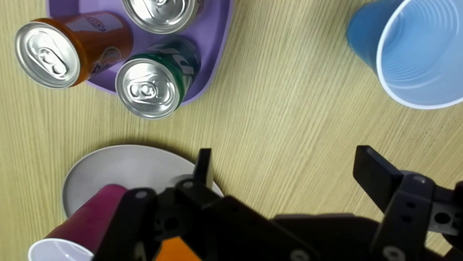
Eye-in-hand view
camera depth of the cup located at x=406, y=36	278 mm
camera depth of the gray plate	386 mm
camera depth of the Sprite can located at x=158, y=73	213 mm
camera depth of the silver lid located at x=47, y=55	214 mm
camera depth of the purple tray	297 mm
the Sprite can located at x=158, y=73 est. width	50 mm
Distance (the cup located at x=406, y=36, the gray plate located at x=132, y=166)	379 mm
